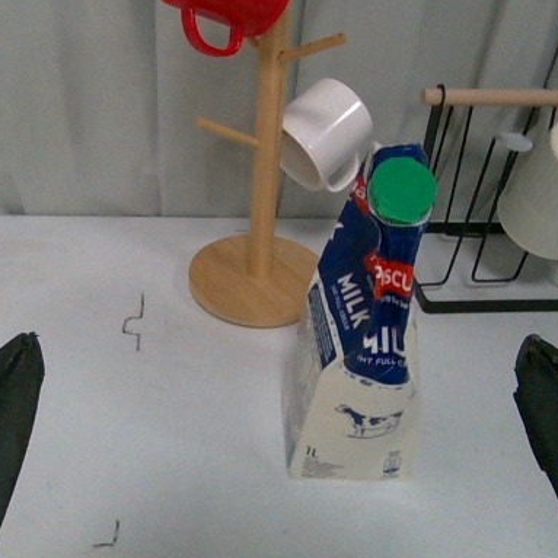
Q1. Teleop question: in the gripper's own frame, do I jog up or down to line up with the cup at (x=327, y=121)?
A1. down

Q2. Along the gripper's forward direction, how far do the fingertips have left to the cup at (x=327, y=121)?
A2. about 35.6 centimetres

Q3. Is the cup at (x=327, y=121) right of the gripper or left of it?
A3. right

